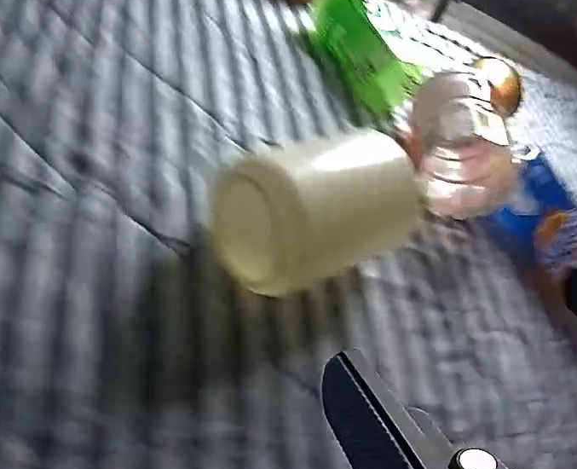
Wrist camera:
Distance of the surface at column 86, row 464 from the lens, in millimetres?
approximately 188 millimetres
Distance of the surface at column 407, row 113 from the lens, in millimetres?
approximately 480 millimetres
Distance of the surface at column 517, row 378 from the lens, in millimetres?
approximately 336 millimetres
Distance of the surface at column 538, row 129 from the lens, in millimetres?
approximately 627 millimetres
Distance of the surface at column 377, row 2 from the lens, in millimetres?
approximately 629 millimetres
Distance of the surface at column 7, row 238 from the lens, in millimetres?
approximately 226 millimetres
